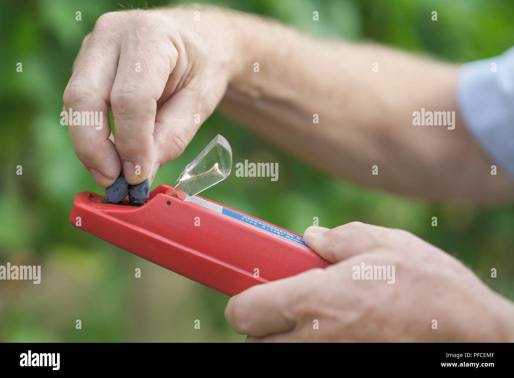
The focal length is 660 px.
Prompt: How far into the scene is the blue label, counting from the camera?
Response: Approximately 12.9in.

Prompt: Please give distance of the transparent lid at pixel 205,169 from point 242,324.
Response: Approximately 3.2in.

Prompt: quick q: the transparent lid under 20in from the cam? True or false?
Response: True.

Prompt: Checking: how far is the red refractometer from my camera right now?
Response: Approximately 12.5in.

Prompt: At what distance from the camera does point 360,320 appear?
Response: Approximately 11.5in.

